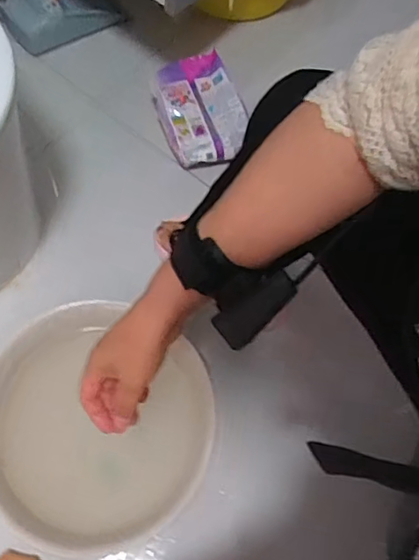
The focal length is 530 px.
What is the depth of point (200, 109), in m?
0.954
